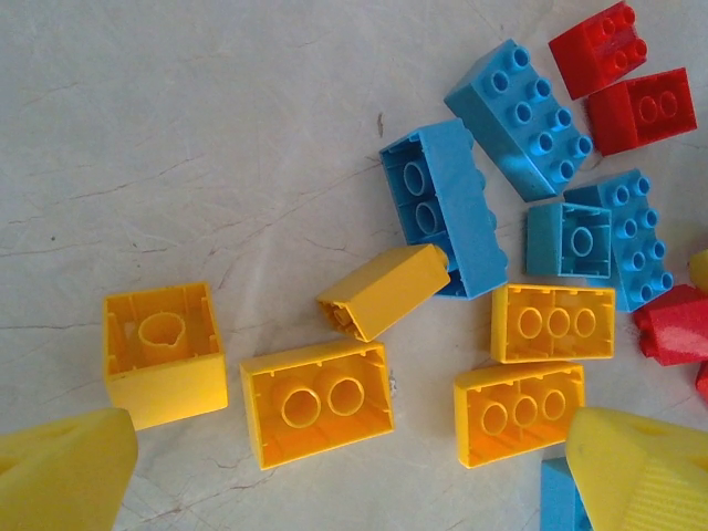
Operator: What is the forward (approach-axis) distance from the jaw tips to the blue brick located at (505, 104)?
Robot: 0.122 m
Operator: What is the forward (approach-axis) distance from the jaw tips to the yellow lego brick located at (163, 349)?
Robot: 0.034 m
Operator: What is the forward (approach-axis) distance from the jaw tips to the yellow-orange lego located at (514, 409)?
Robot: 0.064 m
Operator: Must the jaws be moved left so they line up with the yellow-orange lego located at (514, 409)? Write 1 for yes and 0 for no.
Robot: 0
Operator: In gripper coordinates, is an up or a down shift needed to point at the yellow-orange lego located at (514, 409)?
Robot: down
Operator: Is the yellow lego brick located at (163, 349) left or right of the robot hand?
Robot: left
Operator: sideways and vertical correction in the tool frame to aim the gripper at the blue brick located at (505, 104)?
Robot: 0.065 m right / 0.054 m up
